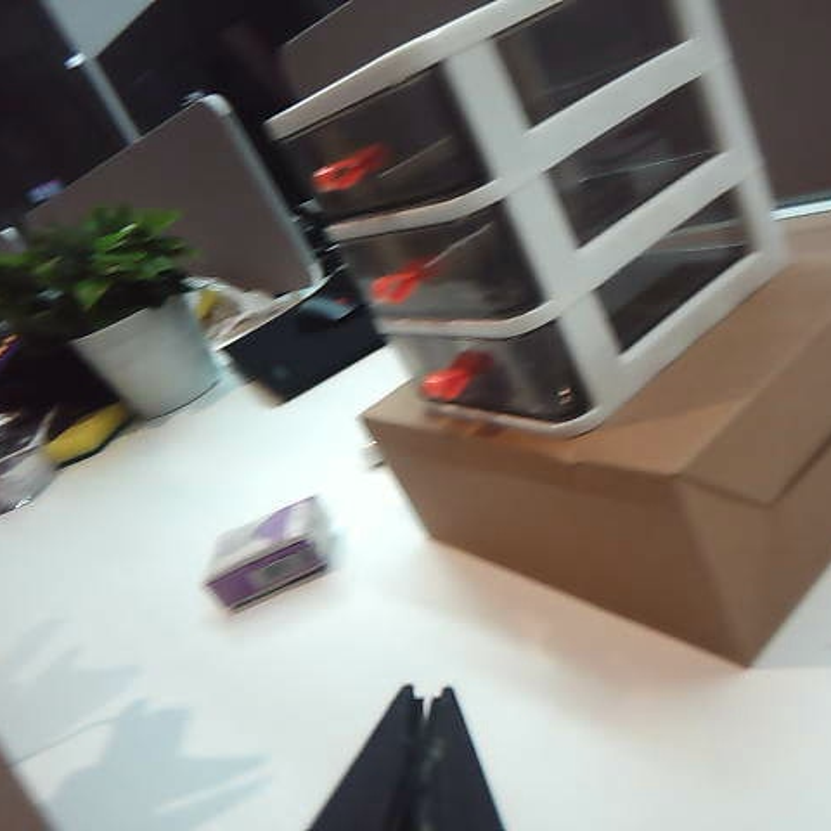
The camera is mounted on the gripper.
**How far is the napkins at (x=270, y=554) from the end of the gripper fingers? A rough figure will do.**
About 0.42 m.

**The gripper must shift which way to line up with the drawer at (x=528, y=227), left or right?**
Right.

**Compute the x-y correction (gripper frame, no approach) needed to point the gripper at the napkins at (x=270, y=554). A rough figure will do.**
0.14 m to the left; 0.25 m down.

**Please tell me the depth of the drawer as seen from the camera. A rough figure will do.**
About 0.30 m.

